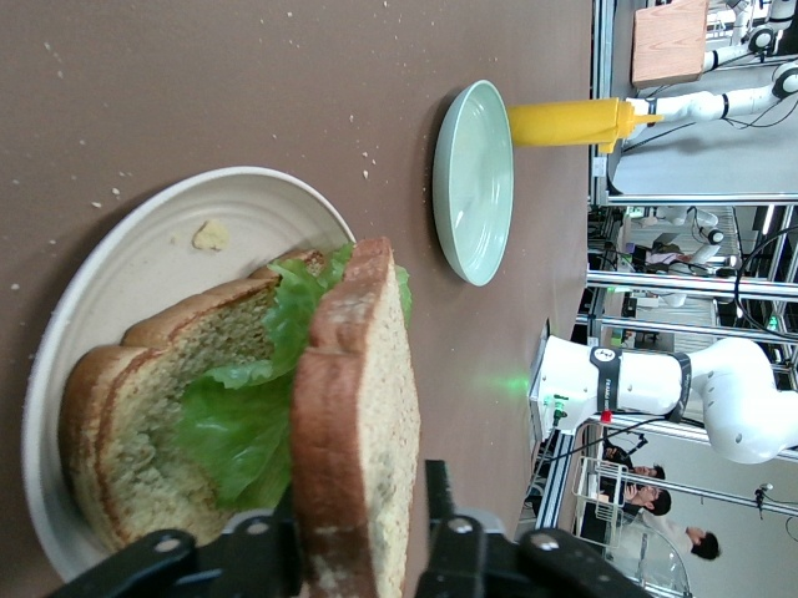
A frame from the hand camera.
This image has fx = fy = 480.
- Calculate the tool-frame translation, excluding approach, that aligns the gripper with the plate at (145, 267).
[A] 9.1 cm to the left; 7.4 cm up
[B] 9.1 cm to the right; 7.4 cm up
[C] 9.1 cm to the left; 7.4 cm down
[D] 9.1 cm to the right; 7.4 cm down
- A
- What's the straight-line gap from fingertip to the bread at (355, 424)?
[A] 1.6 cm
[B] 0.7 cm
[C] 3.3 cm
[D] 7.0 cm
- D
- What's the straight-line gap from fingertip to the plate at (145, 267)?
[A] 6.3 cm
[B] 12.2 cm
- B
